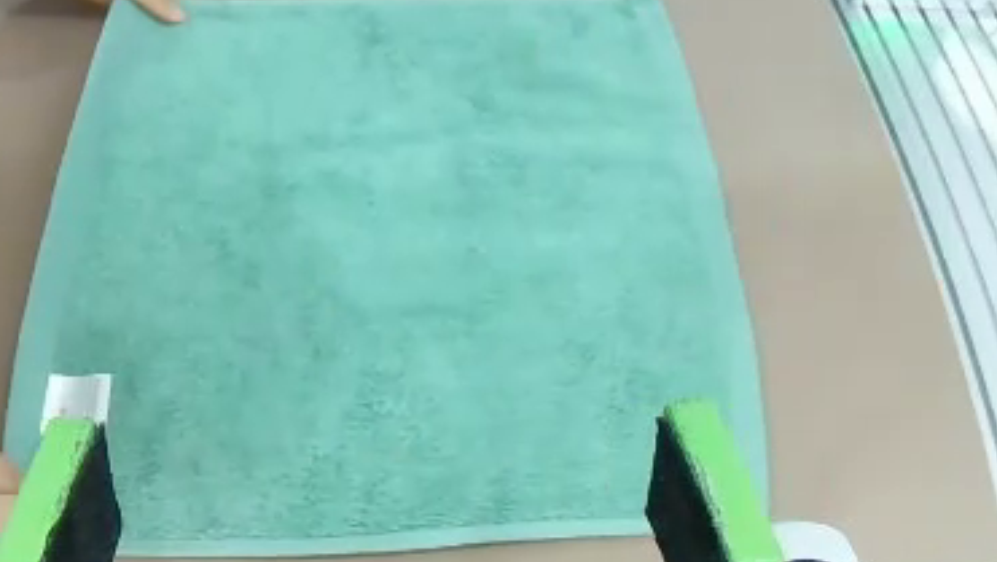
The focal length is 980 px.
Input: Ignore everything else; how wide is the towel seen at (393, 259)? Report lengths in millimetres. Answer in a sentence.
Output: The towel seen at (393, 259) measures 352 millimetres across.
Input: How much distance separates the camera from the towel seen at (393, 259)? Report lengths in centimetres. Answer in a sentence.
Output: The towel seen at (393, 259) has a depth from the camera of 47.4 centimetres.
